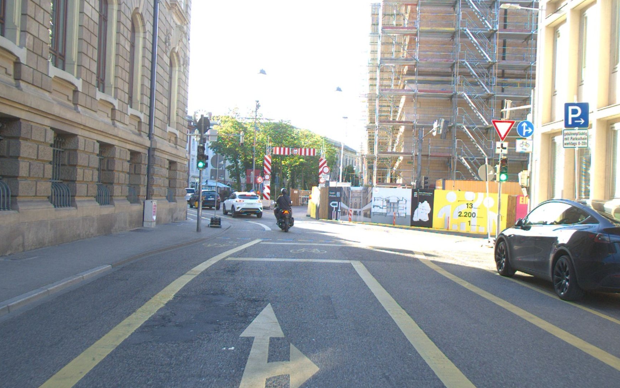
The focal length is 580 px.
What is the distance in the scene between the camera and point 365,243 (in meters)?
19.4

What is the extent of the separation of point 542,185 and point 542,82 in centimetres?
357

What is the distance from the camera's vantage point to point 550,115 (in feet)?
68.7

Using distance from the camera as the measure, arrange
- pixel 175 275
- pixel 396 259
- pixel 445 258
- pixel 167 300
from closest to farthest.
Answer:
pixel 167 300 → pixel 175 275 → pixel 396 259 → pixel 445 258

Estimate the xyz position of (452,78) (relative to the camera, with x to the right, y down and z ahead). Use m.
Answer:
(9.93, -7.66, 40.17)

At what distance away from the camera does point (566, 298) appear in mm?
9397

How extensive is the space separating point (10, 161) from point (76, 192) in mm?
3302

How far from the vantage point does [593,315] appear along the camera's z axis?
826 cm

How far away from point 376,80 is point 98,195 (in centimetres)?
3114

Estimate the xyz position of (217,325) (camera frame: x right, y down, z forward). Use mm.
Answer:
(-1097, 1488, 6930)

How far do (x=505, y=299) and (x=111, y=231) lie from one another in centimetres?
1285

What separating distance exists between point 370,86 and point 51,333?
142 ft

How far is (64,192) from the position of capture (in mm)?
15212

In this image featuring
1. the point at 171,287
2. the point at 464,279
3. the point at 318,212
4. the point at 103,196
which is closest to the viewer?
the point at 171,287

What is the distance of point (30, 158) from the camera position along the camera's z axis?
1260 centimetres

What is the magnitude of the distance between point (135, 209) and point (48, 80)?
801cm

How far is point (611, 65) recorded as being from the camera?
17.1 meters

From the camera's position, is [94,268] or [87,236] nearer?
[94,268]

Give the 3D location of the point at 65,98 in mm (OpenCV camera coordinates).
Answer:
(-6264, -2340, 14930)

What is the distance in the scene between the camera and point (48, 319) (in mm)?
7073

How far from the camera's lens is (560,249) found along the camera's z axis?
9540 millimetres

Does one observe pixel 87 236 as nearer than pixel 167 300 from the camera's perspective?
No

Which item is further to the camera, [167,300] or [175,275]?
[175,275]
